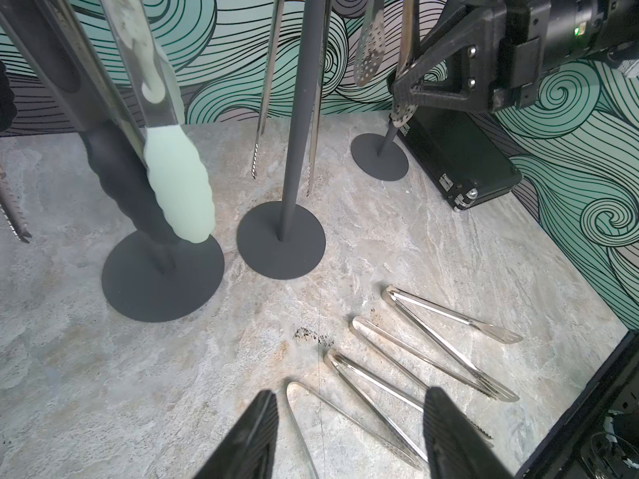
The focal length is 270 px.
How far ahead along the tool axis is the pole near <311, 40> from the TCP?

about 18.7 centimetres

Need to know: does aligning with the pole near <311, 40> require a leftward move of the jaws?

yep

